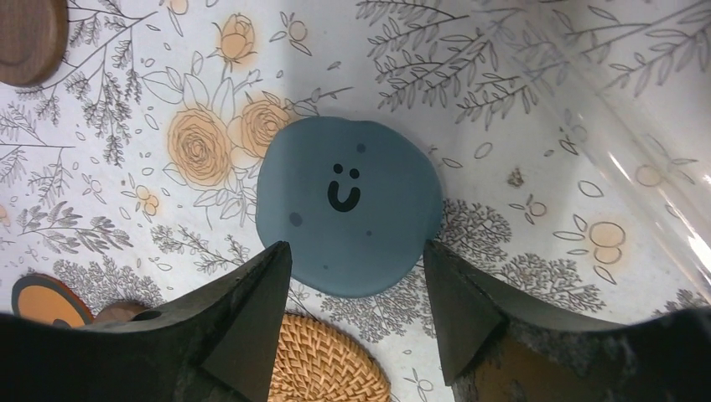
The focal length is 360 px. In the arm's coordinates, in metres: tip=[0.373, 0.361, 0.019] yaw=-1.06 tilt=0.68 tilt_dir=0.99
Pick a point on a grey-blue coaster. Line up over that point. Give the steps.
Grey-blue coaster: pixel (349, 188)
Where the gripper would land: (359, 247)
Gap right in the image ~ -0.005 m
Gap up in the image ~ 0.024 m
Image right, in the arm's axes = (cos(yaw), sin(yaw)) = (cos(-1.06), sin(-1.06)) = (0.489, -0.872)
Image up, in the arm's axes = (-sin(yaw), cos(yaw)) = (0.872, 0.489)
Move = gap right * image right + gap up * image up = -0.005 * (0.489, -0.872) + 0.024 * (0.872, 0.489) = (0.018, 0.016) m
New position = tip + move = (0.373, 0.361) + (0.018, 0.016) = (0.391, 0.377) m
Distance to move = sqrt(0.018**2 + 0.016**2) = 0.024 m
Lined up already (within 0.02 m)? 0.024 >= 0.02, so no
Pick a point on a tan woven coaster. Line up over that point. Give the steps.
Tan woven coaster: pixel (327, 372)
Where the gripper would land: (359, 247)
Gap right in the image ~ -0.020 m
Gap up in the image ~ -0.075 m
Image right, in the arm's axes = (cos(yaw), sin(yaw)) = (cos(-1.06), sin(-1.06)) = (0.489, -0.872)
Image up, in the arm's axes = (-sin(yaw), cos(yaw)) = (0.872, 0.489)
Move = gap right * image right + gap up * image up = -0.020 * (0.489, -0.872) + (-0.075) * (0.872, 0.489) = (-0.075, -0.019) m
New position = tip + move = (0.373, 0.361) + (-0.075, -0.019) = (0.298, 0.342) m
Distance to move = sqrt((-0.075)**2 + (-0.019)**2) = 0.077 m
Lined up already (within 0.02 m)? 0.077 >= 0.02, so no
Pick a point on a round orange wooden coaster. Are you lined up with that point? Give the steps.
Round orange wooden coaster: pixel (45, 301)
Where the gripper would land: (359, 247)
Gap right in the image ~ -0.249 m
Gap up in the image ~ -0.082 m
Image right, in the arm's axes = (cos(yaw), sin(yaw)) = (cos(-1.06), sin(-1.06)) = (0.489, -0.872)
Image up, in the arm's axes = (-sin(yaw), cos(yaw)) = (0.872, 0.489)
Move = gap right * image right + gap up * image up = -0.249 * (0.489, -0.872) + (-0.082) * (0.872, 0.489) = (-0.193, 0.177) m
New position = tip + move = (0.373, 0.361) + (-0.193, 0.177) = (0.180, 0.538) m
Distance to move = sqrt((-0.193)**2 + 0.177**2) = 0.262 m
Lined up (within 0.02 m)? 0.262 >= 0.02, so no
